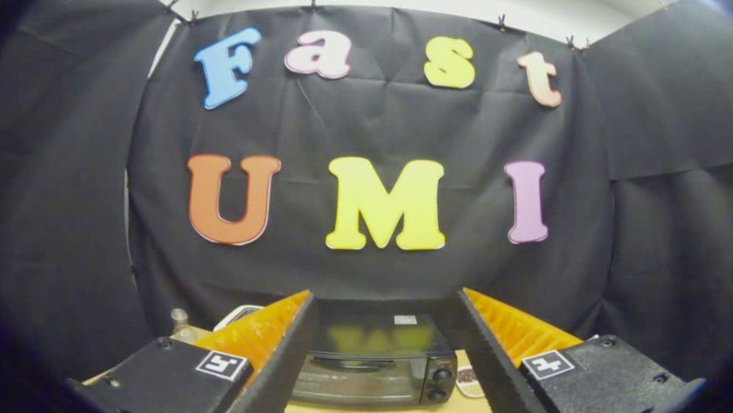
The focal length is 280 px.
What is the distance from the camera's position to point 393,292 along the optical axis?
0.786 metres

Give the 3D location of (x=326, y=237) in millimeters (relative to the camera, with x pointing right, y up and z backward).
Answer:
(-114, -102, -796)

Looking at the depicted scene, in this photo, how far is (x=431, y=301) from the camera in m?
0.783

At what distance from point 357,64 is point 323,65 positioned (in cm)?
11.4

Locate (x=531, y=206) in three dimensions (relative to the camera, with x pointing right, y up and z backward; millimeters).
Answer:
(539, -8, -809)

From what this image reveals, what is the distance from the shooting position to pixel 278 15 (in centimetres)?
80.9

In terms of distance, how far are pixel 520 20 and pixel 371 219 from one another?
1291 millimetres

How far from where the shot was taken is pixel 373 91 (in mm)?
822

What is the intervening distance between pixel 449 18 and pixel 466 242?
39.35 inches

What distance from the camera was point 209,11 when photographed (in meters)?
0.871

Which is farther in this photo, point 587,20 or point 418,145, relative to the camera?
point 587,20

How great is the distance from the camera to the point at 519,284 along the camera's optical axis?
0.800 meters

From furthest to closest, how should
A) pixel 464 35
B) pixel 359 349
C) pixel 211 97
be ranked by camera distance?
pixel 464 35 → pixel 211 97 → pixel 359 349

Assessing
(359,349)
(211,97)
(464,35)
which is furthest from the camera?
(464,35)

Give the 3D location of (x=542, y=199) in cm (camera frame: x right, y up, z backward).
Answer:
(59.3, 1.4, -81.4)

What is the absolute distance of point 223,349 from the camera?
0.274ft

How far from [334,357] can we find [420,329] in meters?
0.207

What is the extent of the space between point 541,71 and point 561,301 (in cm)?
105.6

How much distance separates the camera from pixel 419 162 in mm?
824

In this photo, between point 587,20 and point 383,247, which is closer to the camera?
point 383,247

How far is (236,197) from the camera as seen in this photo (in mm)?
777

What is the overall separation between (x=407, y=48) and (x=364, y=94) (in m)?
0.277

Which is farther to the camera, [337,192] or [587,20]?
[587,20]
